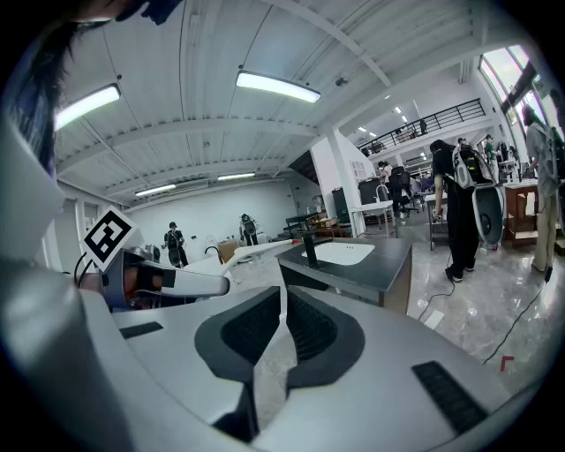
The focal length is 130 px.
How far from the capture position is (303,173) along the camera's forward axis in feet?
15.501

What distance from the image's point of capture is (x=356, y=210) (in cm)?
236.1

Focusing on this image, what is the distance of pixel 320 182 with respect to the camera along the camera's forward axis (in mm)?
3443

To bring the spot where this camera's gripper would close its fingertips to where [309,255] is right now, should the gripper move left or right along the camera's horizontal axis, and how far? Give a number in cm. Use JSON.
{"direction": "right", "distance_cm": 13.6}

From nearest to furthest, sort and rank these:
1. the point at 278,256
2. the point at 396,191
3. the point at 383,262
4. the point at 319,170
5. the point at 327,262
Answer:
the point at 383,262
the point at 327,262
the point at 278,256
the point at 396,191
the point at 319,170

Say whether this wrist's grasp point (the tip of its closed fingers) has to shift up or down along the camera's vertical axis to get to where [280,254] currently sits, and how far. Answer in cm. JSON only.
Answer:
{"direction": "down", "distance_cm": 20.2}

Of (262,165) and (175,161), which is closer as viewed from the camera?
(175,161)

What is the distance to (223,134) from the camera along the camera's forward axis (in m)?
2.230

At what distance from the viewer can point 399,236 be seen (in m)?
2.013

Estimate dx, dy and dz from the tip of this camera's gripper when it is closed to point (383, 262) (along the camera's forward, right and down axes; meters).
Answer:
(0.375, 0.430, 0.122)

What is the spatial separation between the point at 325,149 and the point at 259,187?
2.810 metres

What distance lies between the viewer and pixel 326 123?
2524mm

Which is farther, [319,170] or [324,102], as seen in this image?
[319,170]

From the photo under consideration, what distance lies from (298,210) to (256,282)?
3997 mm

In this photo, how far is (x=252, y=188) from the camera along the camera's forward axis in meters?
5.045

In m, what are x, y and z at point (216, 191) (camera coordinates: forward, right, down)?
(4.450, -2.437, -1.103)

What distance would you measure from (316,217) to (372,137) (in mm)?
7358

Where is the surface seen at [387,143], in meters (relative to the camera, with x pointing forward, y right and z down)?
(5.477, 5.464, -4.174)

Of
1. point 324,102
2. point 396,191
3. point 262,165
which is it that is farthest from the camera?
point 262,165

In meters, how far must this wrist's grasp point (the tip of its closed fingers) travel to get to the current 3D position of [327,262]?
0.620

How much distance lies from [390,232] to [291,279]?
2117mm

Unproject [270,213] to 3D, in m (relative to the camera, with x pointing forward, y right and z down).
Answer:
(5.271, -0.552, -0.341)

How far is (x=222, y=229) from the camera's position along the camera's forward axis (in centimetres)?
451.8

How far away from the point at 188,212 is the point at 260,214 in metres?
2.642

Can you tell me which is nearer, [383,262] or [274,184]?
[383,262]

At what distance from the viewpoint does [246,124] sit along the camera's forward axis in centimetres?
202.0

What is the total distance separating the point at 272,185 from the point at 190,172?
311.9 centimetres
